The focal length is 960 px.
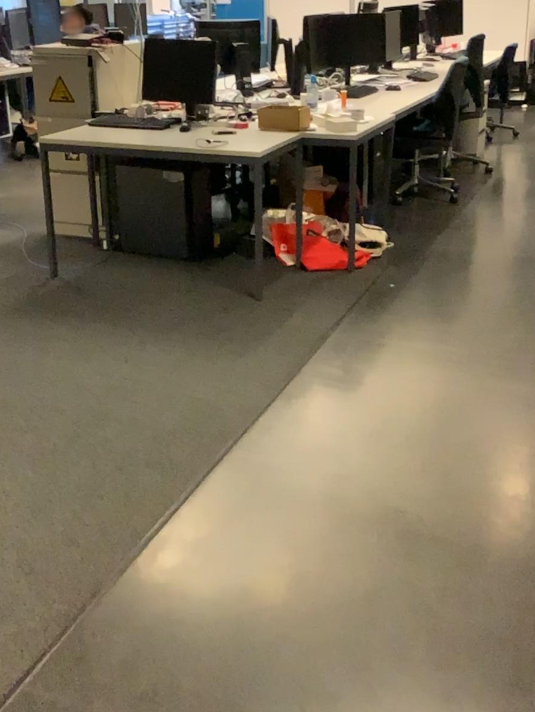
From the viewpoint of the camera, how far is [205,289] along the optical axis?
15.4 ft

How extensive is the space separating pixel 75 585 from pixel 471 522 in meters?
1.10

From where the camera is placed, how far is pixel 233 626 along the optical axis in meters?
2.37

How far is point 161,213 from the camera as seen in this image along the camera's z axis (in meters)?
4.96

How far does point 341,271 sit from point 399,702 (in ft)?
9.94

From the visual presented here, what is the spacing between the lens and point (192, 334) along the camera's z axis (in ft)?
13.6

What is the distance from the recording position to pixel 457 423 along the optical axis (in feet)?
11.0

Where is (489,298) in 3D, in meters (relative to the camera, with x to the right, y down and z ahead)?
(1.07, -0.28, 4.58)

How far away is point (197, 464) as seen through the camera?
3.11 meters

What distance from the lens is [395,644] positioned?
2.30m

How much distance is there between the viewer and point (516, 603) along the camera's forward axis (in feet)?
7.96

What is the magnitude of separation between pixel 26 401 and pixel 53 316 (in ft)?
2.95

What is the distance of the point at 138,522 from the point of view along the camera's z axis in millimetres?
2795

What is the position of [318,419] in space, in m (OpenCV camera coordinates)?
(0.18, 0.22, 3.42)

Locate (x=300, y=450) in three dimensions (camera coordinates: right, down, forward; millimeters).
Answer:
(109, 311, 3203)
